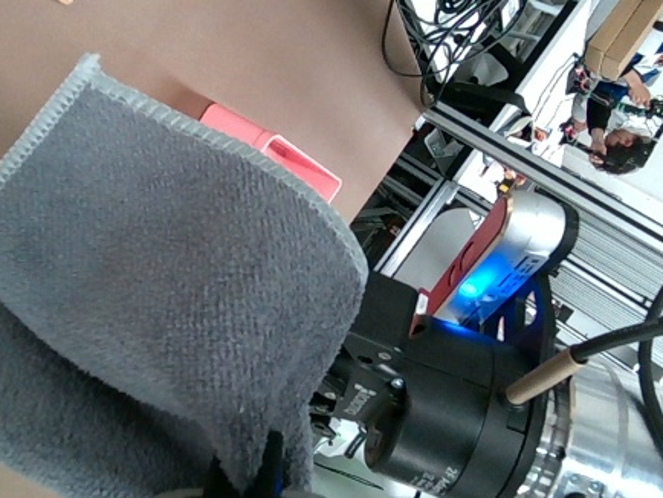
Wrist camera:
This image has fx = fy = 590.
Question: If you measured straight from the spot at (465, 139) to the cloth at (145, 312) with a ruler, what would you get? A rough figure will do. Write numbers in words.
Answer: one hundred twelve centimetres

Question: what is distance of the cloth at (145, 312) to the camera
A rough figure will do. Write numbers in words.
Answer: fifteen centimetres

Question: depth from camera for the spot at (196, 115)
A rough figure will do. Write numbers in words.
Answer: sixty-eight centimetres

